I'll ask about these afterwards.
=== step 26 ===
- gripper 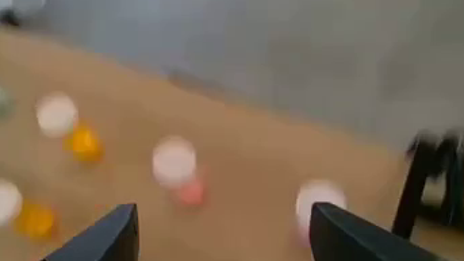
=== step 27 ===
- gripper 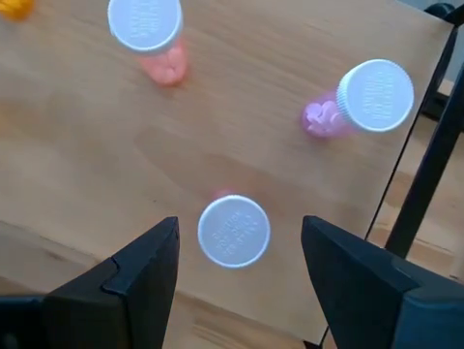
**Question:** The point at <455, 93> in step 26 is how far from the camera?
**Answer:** about 1.4 m

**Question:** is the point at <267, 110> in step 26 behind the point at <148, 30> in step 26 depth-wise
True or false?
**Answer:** false

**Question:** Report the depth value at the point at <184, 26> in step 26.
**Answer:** about 1.6 m

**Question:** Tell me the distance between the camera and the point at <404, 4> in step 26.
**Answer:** about 1.6 m

